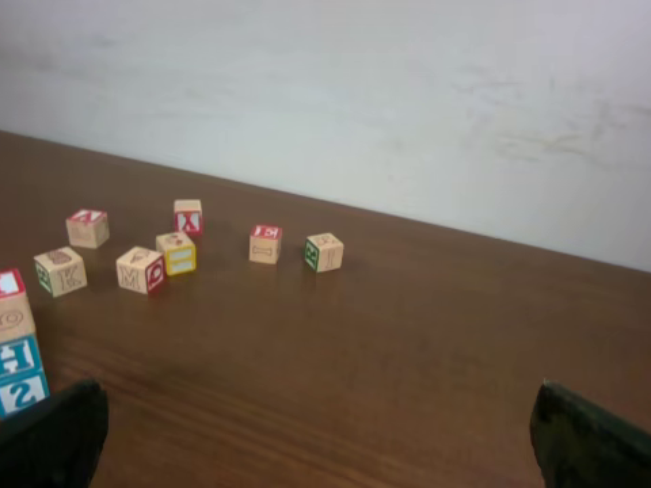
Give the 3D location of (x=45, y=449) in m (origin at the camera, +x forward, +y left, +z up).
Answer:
(0.074, 0.048, -0.035)

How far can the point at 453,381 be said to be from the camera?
0.36 metres

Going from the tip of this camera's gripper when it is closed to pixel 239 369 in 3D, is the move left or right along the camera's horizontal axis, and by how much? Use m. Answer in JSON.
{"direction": "left", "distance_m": 0.065}

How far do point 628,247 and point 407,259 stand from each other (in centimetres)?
30.0

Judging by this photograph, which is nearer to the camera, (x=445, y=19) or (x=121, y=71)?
(x=445, y=19)

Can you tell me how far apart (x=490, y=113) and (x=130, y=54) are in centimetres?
51.7

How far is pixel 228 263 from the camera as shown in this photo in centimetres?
47.2

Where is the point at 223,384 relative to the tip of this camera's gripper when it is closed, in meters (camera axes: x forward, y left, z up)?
(0.228, 0.074, -0.069)

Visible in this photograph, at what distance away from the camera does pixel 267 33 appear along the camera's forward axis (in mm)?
577

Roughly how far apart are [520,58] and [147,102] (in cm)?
52.5

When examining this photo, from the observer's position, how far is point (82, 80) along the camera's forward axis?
68.3 cm

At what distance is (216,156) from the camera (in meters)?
0.68

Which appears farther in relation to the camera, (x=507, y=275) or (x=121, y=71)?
(x=121, y=71)

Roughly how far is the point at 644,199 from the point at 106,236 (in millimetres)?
641

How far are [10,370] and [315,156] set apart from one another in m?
0.46

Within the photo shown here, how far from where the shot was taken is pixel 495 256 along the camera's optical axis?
563mm

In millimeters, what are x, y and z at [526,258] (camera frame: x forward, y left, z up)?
(569, -259, -18)

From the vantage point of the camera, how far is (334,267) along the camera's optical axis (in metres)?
0.49

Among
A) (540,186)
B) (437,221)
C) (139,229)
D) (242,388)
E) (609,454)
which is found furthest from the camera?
(437,221)

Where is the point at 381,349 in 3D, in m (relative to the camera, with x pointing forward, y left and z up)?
(0.382, -0.049, -0.091)

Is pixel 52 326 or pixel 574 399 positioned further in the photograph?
pixel 52 326

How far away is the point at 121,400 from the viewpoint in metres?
0.30

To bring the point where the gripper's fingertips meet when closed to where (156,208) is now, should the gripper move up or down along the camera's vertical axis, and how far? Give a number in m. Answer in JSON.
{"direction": "up", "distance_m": 0.081}

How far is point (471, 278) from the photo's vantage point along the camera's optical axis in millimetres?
506

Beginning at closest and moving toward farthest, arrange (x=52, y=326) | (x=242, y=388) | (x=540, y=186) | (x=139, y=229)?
(x=242, y=388)
(x=52, y=326)
(x=139, y=229)
(x=540, y=186)

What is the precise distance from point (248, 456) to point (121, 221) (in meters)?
0.36

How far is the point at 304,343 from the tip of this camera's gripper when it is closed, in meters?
0.28
